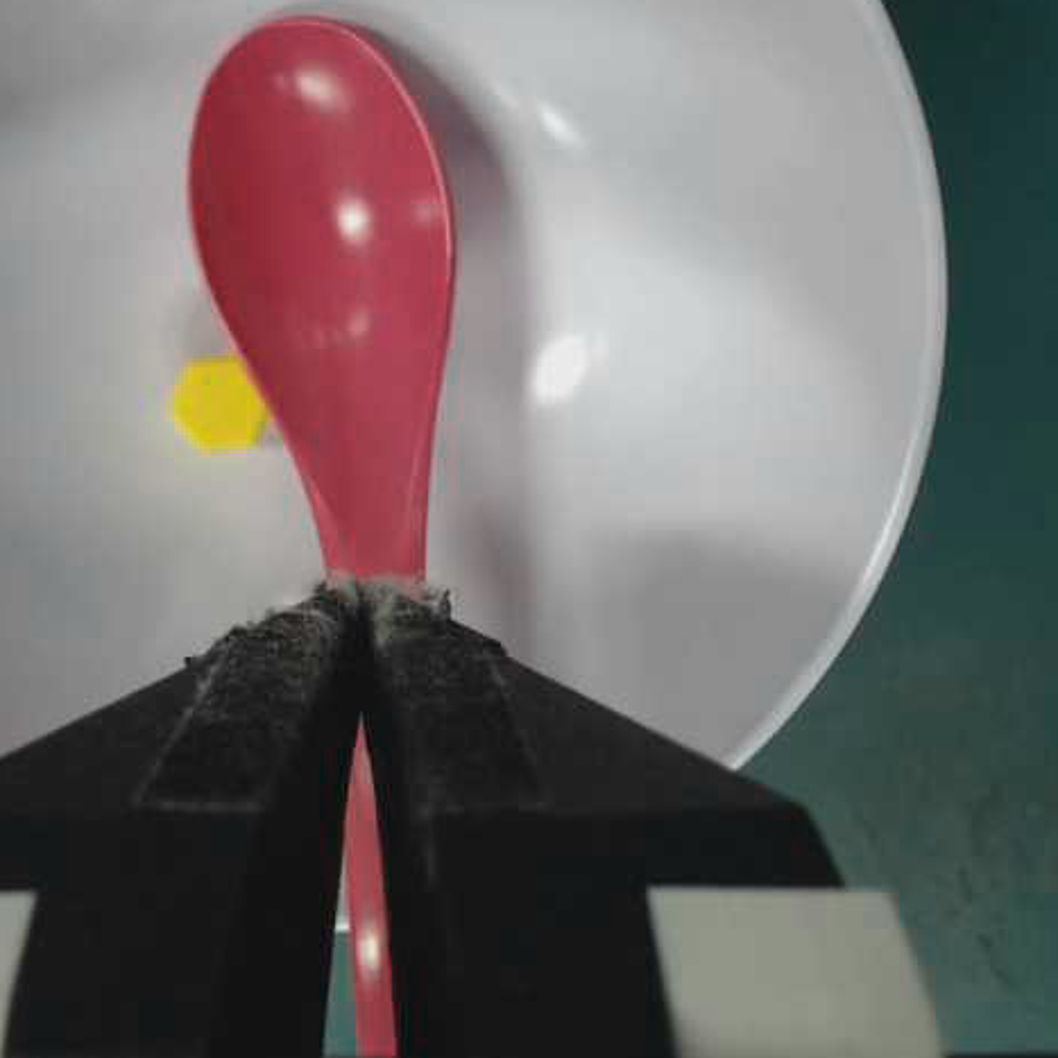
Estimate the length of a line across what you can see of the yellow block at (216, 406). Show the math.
Physical size ≈ 1.4 cm
Opposite edges: (195, 362), (238, 449)
Apparent size = sqrt((238 - 195)^2 + (449 - 362)^2) = 97 px
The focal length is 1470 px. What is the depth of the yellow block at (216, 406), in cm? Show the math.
Distance = focal length * physical size / apparent size = 1470 * 1.4 / 97 = 21.2 cm
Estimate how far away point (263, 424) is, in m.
0.216
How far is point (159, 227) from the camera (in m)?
0.212
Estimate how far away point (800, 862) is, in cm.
8.0
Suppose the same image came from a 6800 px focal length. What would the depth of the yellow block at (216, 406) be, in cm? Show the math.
Distance = focal length * physical size / apparent size = 6800 * 1.4 / 97 = 98.1 cm
